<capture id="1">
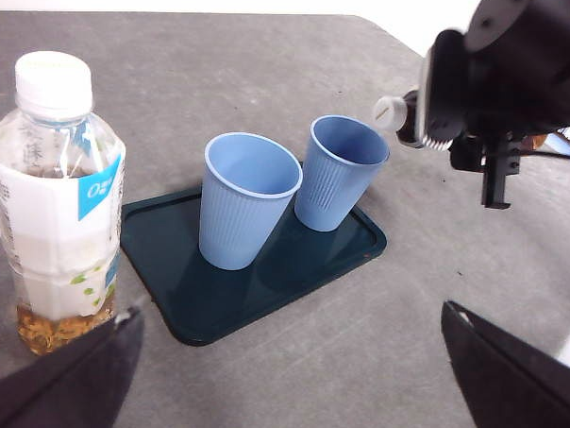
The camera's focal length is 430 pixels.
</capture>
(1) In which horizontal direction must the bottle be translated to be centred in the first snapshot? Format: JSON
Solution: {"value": "right"}
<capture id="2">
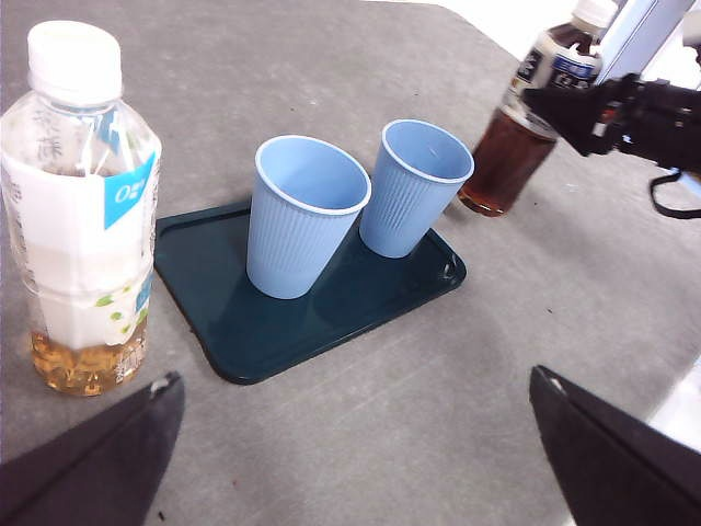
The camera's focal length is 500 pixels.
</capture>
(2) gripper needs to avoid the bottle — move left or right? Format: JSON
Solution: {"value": "right"}
